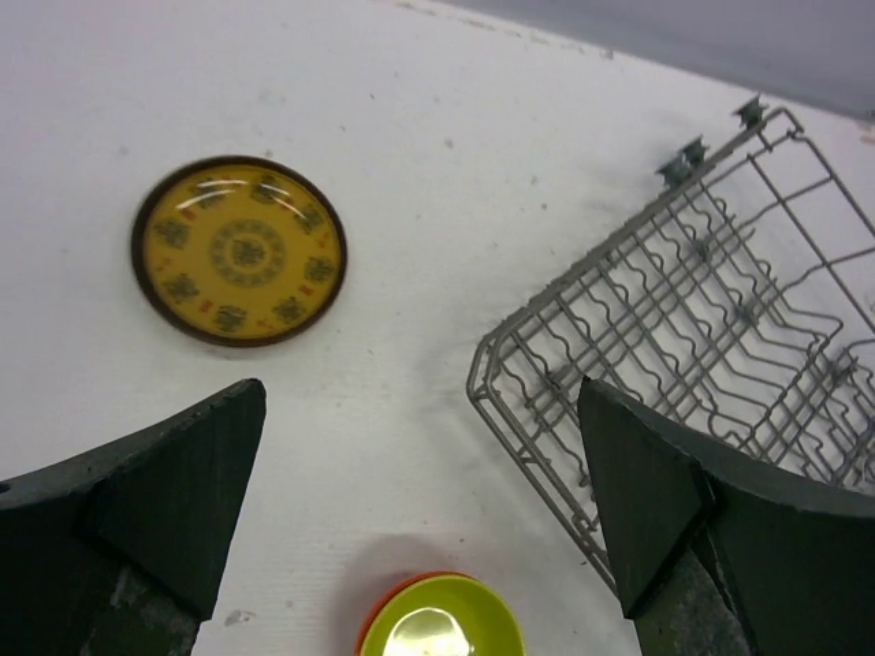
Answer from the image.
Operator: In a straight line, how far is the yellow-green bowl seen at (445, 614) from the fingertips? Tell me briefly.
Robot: Looks like 29.6 centimeters.
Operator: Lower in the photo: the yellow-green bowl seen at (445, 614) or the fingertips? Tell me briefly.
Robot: The yellow-green bowl seen at (445, 614) is lower in the photo.
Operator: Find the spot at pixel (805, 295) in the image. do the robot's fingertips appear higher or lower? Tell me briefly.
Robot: In the image, the robot's fingertips appear lower than the spot at pixel (805, 295).
